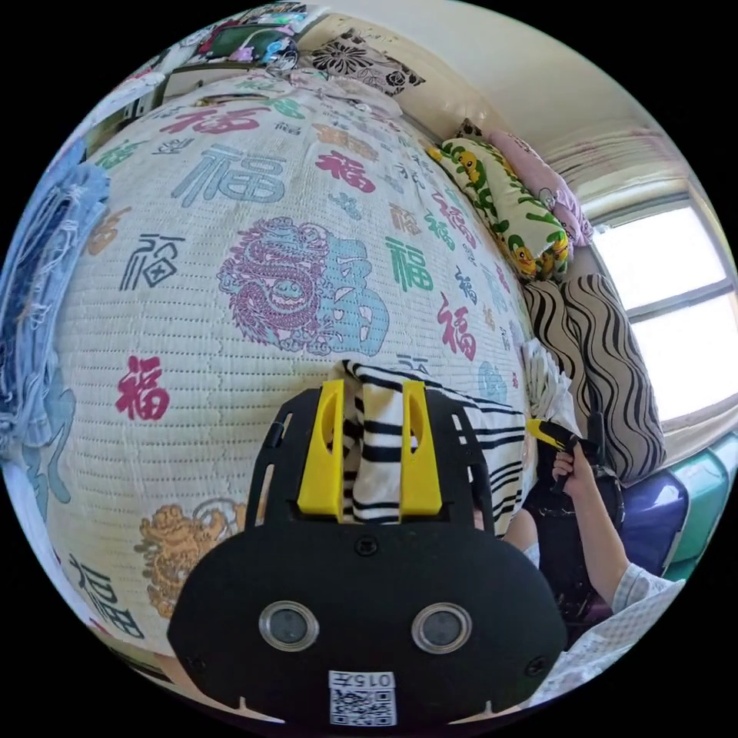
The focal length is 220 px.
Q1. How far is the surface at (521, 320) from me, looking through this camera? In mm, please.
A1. 866 mm

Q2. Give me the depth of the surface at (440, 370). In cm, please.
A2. 36 cm

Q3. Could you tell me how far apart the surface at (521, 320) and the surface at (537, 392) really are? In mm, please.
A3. 385 mm

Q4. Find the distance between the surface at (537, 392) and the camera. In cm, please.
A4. 68 cm

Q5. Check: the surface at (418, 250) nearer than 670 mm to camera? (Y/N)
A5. Y

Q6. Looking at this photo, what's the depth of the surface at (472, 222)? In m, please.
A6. 0.78 m

